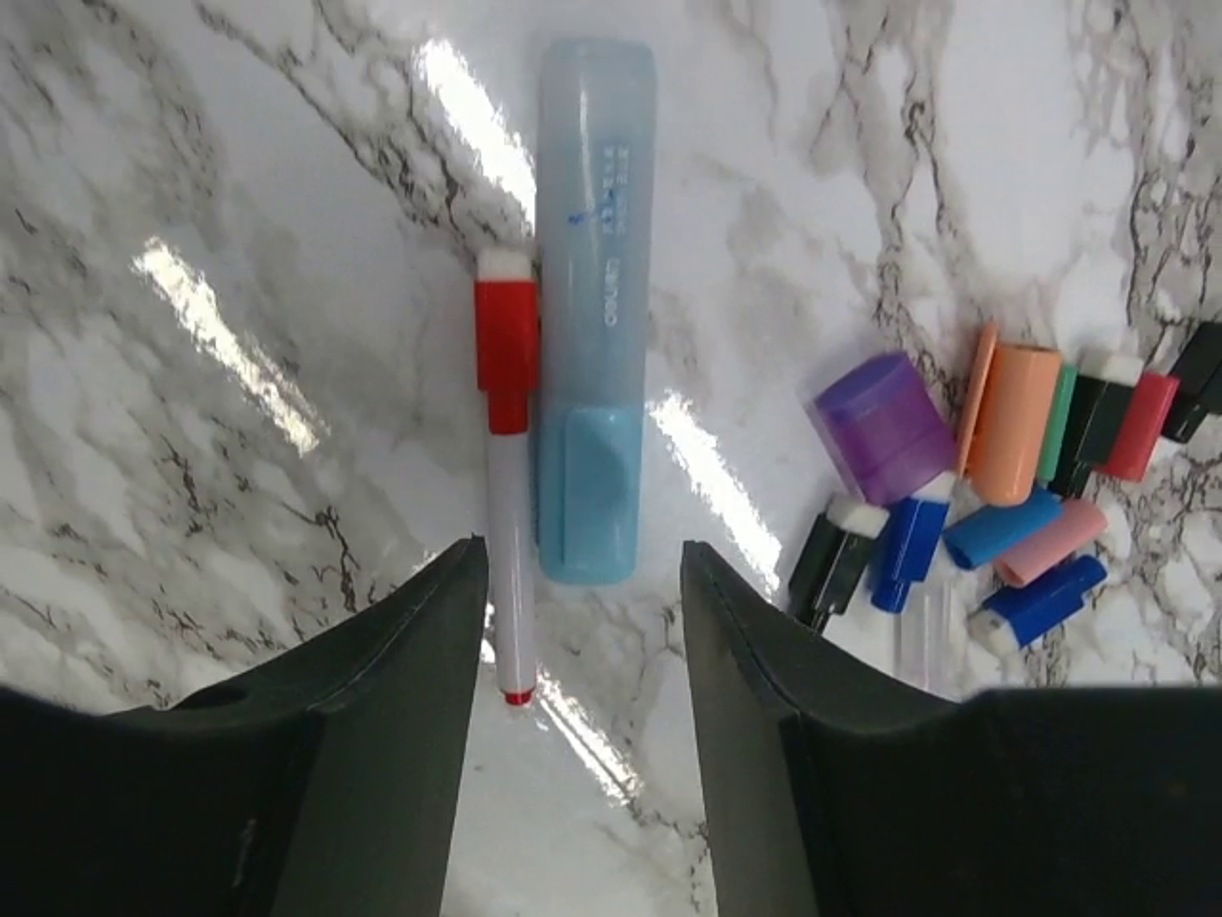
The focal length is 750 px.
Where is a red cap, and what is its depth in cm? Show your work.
Pixel: (506, 304)
Edges: (506, 251), (506, 434)
Apparent span = 434 - 251 = 183 px
Actual span ≈ 3.9 cm
Depth = focal length · actual span / apparent span = 750 · 3.9 / 183 = 16.0 cm
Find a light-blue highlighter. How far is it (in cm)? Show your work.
Pixel: (600, 81)
Edges: (581, 583), (600, 39)
Apparent span = √((600 - 581)² + (583 - 39)²) = 544 px
Actual span ≈ 11.7 cm
Depth = focal length · actual span / apparent span = 750 · 11.7 / 544 = 16.1 cm
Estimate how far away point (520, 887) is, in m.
0.21
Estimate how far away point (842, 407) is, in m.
0.18
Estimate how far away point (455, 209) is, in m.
0.16
